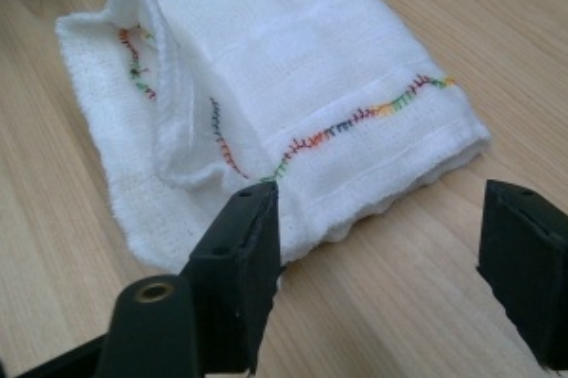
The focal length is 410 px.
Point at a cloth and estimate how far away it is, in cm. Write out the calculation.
Location: (256, 76)
Edge pixels: (100, 154), (423, 49)
Size in pixels = √((423 − 100)² + (154 − 49)²) = 340 px
Actual size ≈ 13.6 cm
Depth = focal length × actual size ÷ size in pixels = 410 × 13.6 ÷ 340 = 16.4 cm
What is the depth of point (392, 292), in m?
0.152
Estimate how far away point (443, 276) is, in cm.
15.6
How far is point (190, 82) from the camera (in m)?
0.151
